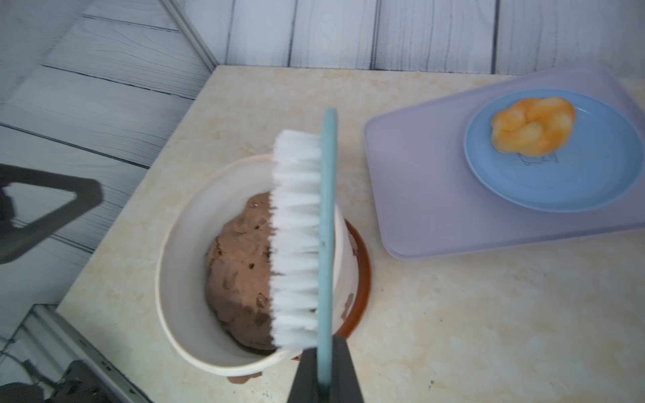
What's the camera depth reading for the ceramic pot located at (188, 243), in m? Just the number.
0.26

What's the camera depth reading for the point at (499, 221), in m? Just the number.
0.31

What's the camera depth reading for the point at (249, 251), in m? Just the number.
0.27

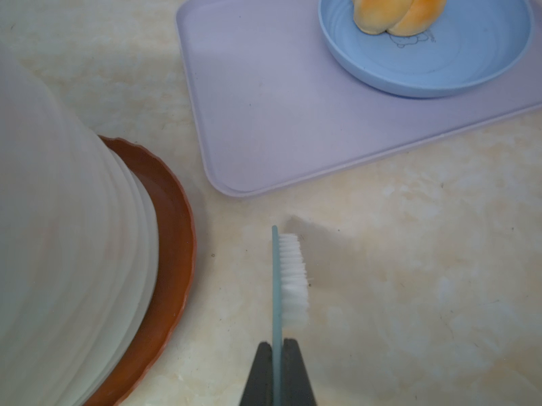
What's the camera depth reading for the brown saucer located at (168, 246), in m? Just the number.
0.18

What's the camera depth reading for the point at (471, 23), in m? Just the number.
0.23

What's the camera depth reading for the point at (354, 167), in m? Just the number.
0.20

